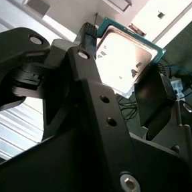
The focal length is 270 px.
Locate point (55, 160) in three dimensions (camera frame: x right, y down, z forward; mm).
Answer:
(-11, 17, 72)

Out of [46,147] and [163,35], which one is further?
[163,35]

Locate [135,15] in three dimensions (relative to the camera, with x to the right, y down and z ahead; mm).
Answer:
(58, -115, 375)

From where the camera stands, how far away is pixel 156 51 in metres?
0.142

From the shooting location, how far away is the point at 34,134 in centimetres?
55.0

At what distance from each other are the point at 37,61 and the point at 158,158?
0.191 feet

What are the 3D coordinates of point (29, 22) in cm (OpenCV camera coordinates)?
(-10.1, -11.3, 40.4)

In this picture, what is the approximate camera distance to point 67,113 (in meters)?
0.095

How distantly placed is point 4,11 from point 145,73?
31.8cm

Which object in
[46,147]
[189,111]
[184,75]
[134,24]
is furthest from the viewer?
[184,75]

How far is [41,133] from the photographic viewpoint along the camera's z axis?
54.7 centimetres

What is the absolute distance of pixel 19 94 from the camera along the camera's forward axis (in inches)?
4.26

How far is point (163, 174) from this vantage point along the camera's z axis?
0.084 m

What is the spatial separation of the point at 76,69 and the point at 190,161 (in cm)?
5.1

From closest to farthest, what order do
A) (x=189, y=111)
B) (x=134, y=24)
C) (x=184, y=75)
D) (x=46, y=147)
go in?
(x=46, y=147) → (x=189, y=111) → (x=134, y=24) → (x=184, y=75)

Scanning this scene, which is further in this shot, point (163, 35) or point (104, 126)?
point (163, 35)

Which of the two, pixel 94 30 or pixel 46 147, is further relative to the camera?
pixel 94 30

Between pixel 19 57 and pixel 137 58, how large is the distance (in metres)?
0.070

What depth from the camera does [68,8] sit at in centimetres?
37.8

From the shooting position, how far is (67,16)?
386 mm

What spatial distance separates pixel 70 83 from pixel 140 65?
61 mm

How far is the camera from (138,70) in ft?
0.488
